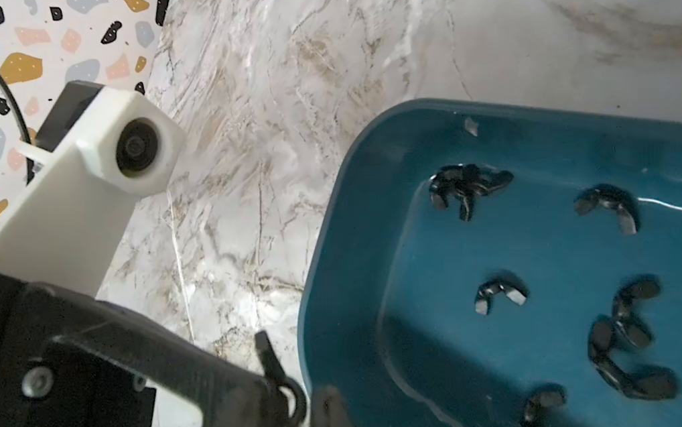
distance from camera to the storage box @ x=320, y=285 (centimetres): 26.6
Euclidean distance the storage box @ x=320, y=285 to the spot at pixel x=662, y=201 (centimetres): 16.5
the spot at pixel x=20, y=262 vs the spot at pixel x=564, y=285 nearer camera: spot at pixel x=20, y=262
